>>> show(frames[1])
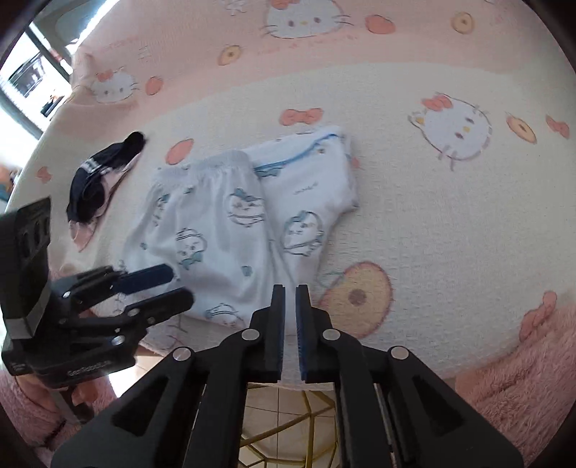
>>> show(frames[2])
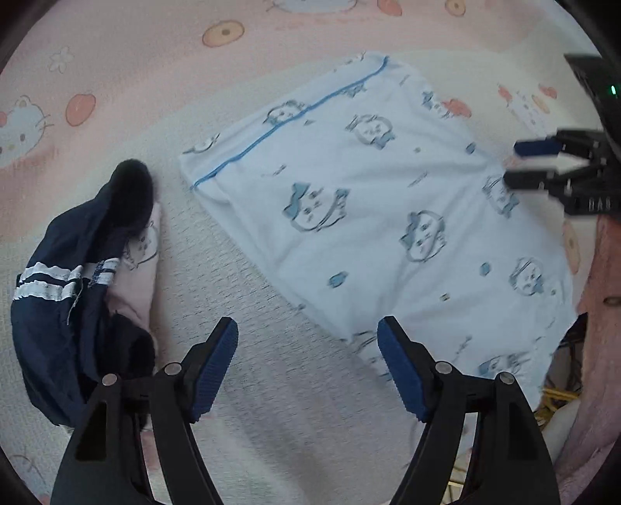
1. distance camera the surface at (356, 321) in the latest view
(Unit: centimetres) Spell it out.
sixteen centimetres
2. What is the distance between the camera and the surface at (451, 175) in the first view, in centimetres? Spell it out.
fifteen centimetres
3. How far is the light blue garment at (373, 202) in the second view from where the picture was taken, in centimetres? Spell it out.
eighteen centimetres
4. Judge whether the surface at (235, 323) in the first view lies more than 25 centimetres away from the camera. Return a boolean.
false
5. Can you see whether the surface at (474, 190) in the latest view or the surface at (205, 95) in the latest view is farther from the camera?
the surface at (205, 95) in the latest view
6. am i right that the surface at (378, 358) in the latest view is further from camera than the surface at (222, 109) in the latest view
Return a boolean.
false
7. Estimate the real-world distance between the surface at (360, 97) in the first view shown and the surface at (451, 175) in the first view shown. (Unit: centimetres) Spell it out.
fourteen centimetres
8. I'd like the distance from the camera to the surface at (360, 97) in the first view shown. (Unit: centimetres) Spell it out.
twenty-one centimetres
